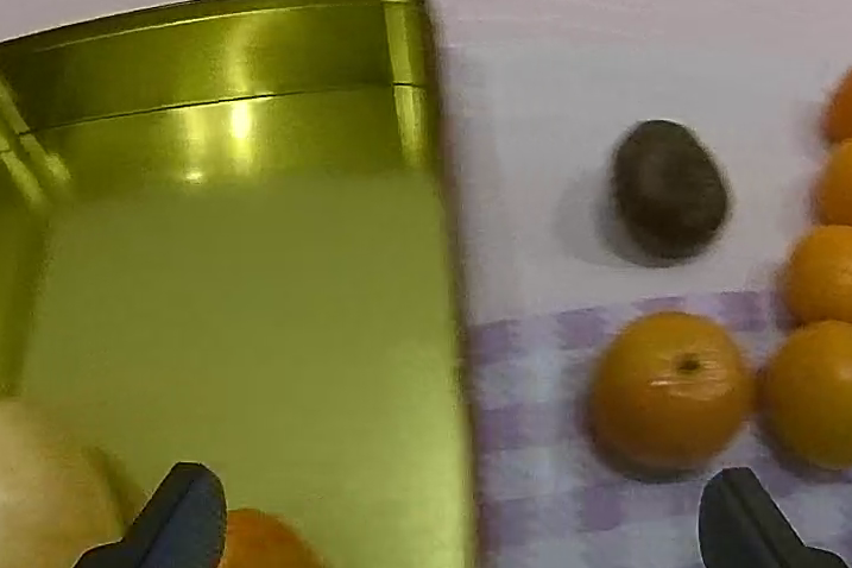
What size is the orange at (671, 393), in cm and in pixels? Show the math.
True span ≈ 4.1 cm
Edge pixels: (645, 471), (697, 317)
Apparent span = √((697 − 645)² + (471 − 317)²) = 163 px
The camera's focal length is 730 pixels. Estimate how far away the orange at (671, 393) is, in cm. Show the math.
Depth = focal length × true span / apparent span = 730 × 4.1 / 163 = 18.4 cm
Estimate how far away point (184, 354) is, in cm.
20.6
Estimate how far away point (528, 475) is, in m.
0.189
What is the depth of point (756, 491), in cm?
10.1
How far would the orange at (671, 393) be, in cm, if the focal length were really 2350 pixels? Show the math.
Depth = focal length × true span / apparent span = 2350 × 4.1 / 163 = 59.1 cm
